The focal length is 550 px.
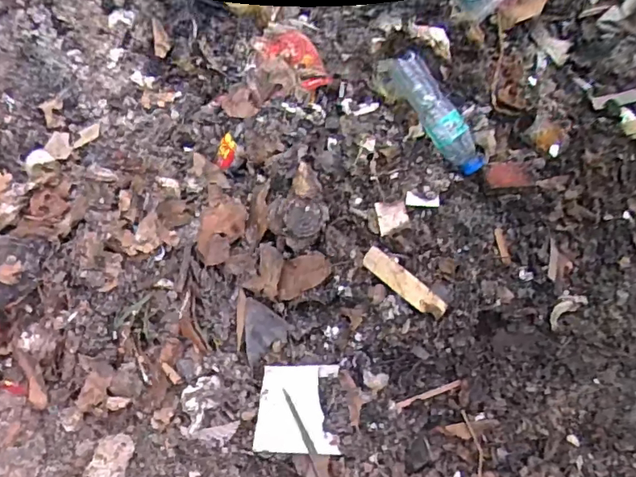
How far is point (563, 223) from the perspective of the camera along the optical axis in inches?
41.85

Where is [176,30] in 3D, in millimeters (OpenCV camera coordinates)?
(-269, -398, 1053)

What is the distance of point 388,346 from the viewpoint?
2.960 ft

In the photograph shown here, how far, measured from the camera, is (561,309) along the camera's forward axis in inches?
39.96

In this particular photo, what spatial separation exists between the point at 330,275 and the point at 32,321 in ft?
1.61

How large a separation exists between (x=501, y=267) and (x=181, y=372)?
22.72 inches

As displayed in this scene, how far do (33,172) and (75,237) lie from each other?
0.615 ft

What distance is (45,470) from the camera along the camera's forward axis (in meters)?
0.81

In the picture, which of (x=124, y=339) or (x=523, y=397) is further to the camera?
(x=523, y=397)

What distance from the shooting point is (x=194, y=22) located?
1.04 metres

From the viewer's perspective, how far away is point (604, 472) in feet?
3.14

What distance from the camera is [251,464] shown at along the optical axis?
82.5 centimetres

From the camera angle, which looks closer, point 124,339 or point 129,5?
point 124,339

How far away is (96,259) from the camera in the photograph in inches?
33.59

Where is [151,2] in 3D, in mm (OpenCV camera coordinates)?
(-342, -485, 1130)

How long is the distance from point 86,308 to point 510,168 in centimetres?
77.6

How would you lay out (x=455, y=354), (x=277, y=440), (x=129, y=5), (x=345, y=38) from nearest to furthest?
(x=277, y=440), (x=455, y=354), (x=345, y=38), (x=129, y=5)

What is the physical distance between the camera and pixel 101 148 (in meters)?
1.00

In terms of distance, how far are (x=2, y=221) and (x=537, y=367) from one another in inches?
36.35

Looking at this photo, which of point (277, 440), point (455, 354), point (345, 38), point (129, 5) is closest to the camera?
point (277, 440)

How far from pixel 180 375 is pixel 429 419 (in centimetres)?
40.2

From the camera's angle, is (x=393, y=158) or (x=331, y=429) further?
(x=393, y=158)

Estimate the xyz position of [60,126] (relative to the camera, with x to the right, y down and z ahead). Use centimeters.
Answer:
(-47.6, -20.8, 102.0)
